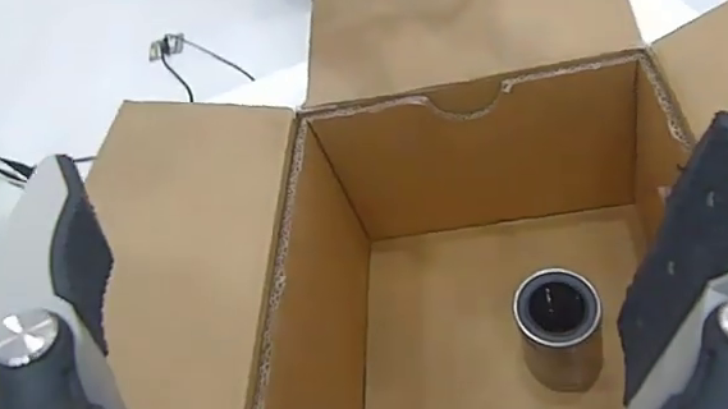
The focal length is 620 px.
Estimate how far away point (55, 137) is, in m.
1.867
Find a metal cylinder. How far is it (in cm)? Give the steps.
Location: (554, 306)
Endpoints: (555, 269), (560, 391)
Span in the image = √((560 - 555)² + (391 - 269)²) = 122 px
True span ≈ 7.9 cm
Depth = focal length · true span / span in the image = 620 · 7.9 / 122 = 40.1 cm
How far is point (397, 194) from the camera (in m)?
0.483
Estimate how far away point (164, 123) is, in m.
0.413
